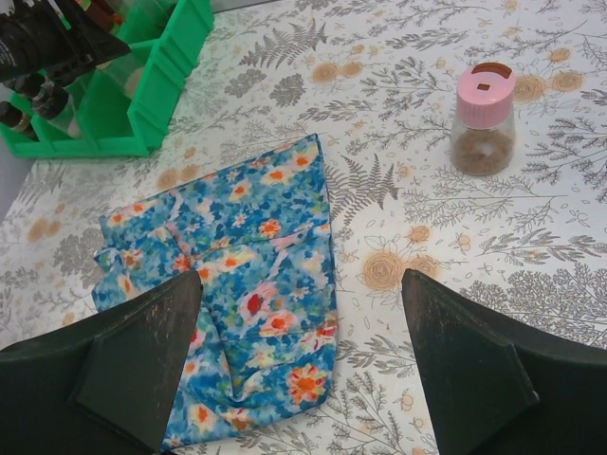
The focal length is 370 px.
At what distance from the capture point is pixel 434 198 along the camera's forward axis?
1.335 ft

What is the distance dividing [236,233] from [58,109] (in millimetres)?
391

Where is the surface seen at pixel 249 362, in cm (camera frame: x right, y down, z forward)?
(-5.9, 14.3, 40.5)

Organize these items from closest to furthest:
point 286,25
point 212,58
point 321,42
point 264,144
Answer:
point 264,144 < point 321,42 < point 286,25 < point 212,58

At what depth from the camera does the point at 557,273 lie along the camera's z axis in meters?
0.336

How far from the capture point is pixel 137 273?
463 mm

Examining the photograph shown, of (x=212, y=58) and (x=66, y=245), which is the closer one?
(x=66, y=245)

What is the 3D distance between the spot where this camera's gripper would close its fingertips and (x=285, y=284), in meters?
0.265

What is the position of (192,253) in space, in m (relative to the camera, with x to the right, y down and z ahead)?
(-0.145, 0.028, 0.484)

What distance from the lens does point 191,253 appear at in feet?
1.588

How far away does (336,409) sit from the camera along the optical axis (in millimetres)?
360

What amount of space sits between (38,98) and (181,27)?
257 mm

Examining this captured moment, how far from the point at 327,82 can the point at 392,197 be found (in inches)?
8.48

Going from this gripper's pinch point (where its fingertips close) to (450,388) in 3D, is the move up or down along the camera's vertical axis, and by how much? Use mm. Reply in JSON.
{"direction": "down", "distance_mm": 24}

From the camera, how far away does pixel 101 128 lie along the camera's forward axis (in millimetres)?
624

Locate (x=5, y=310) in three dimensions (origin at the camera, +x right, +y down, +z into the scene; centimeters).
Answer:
(-48.6, 12.8, 59.8)

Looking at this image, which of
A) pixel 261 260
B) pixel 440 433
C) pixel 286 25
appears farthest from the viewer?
pixel 286 25

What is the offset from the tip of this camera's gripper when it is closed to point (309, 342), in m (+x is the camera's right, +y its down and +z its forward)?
(0.007, 0.095, 0.235)

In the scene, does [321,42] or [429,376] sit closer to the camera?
[429,376]

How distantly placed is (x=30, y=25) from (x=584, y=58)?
0.647m

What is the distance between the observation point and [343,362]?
14.75 inches

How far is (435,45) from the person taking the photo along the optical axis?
488mm

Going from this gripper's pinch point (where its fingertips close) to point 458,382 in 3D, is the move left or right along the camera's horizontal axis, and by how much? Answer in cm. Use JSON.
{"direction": "right", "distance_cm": 4.1}

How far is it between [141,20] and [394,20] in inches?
17.99

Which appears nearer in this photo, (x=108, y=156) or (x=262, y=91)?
(x=262, y=91)

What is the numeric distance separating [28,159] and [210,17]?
1.555ft

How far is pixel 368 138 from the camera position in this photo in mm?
469
